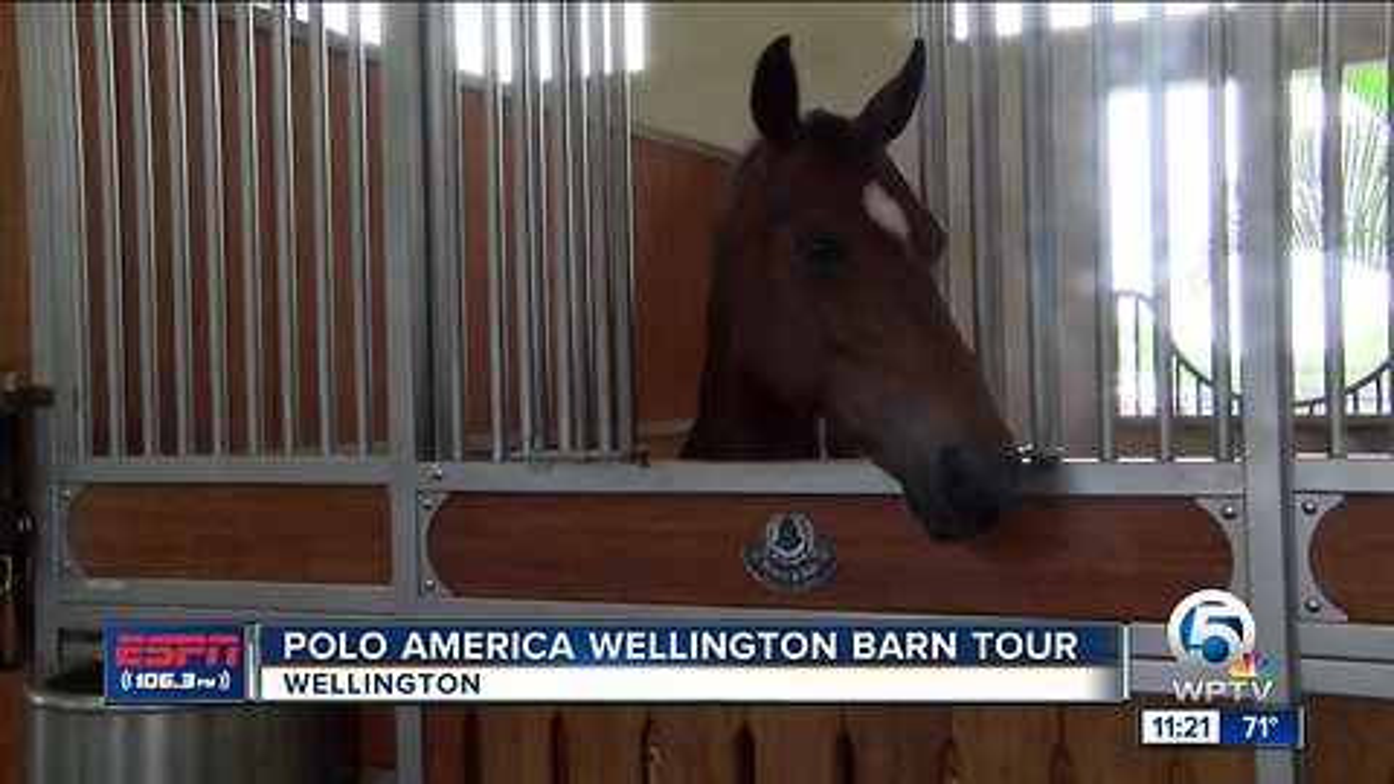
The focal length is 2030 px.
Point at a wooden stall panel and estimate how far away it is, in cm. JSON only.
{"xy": [863, 535], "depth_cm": 297.8}
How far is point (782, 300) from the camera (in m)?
3.052
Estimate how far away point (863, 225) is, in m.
2.956
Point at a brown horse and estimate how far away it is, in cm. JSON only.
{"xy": [846, 309], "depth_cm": 295.4}
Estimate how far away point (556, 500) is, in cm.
316.3
